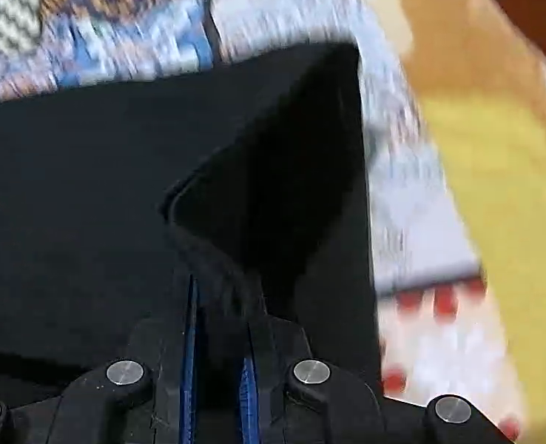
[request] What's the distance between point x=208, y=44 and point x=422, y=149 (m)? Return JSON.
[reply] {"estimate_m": 0.184}
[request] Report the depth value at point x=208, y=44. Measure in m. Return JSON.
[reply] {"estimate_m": 0.304}
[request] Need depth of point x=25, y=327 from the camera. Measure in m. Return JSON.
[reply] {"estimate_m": 0.143}
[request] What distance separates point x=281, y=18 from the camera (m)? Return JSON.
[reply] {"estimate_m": 0.268}
